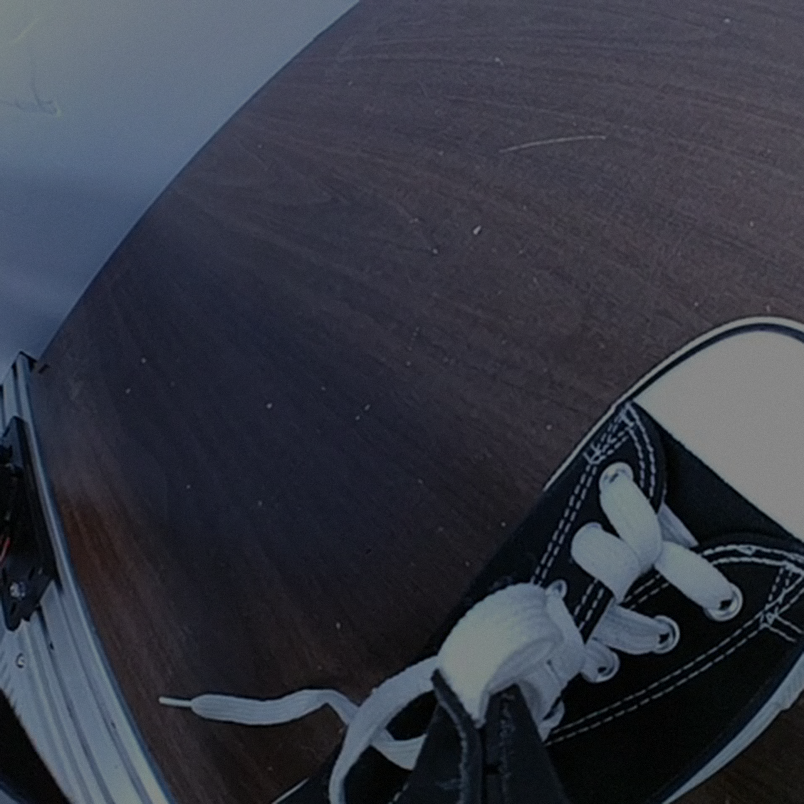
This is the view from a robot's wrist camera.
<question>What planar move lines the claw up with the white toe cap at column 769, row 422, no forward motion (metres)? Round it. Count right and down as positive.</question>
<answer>(+0.07, -0.03)</answer>
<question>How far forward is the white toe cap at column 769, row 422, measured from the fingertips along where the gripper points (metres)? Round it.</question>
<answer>0.06</answer>
